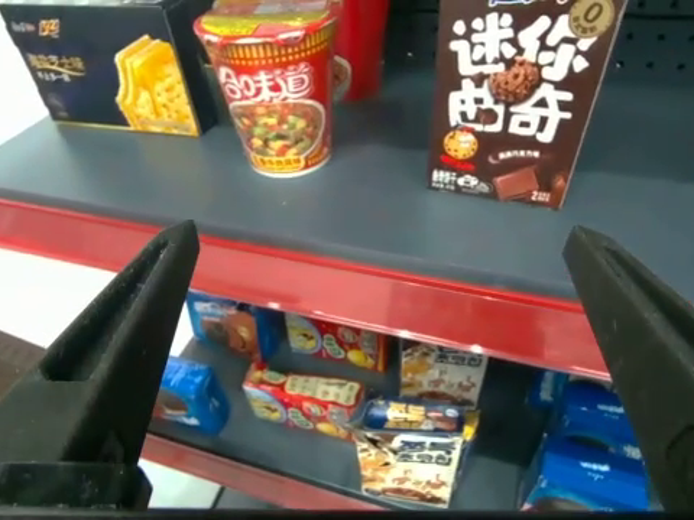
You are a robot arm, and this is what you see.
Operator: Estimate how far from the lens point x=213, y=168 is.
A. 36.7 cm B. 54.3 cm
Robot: A
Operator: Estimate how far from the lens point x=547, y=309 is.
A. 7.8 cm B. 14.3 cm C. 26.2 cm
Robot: C
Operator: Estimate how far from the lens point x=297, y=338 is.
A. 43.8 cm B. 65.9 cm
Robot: B
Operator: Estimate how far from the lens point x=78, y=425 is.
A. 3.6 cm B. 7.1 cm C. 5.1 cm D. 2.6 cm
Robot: B
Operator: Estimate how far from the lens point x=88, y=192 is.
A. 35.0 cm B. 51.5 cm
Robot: A
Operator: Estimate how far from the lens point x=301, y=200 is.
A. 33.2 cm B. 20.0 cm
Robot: A
